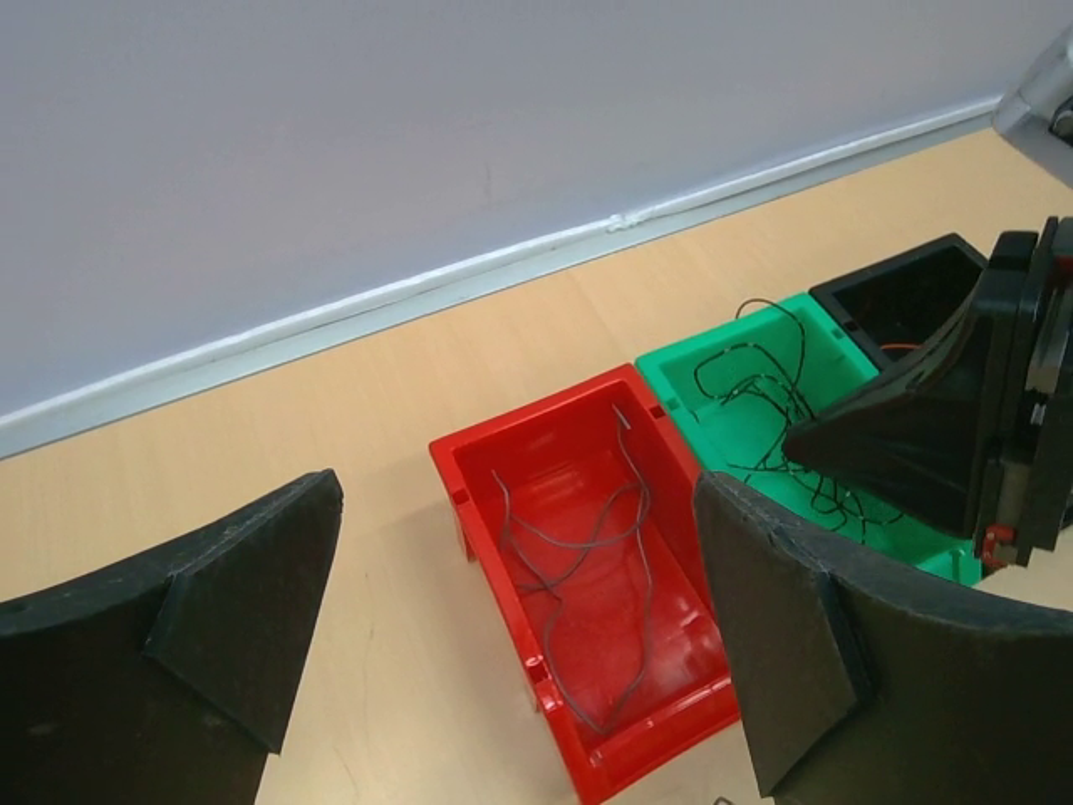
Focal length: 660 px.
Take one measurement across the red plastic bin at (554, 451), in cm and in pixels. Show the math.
Actual size: about 18.0 cm
Edge pixels: (533, 403), (691, 745)
Size in the image = sqrt((691 - 533)^2 + (745 - 403)^2) = 377 px
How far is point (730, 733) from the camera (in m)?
0.335
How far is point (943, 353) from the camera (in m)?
0.213
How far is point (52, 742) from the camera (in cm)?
6.4
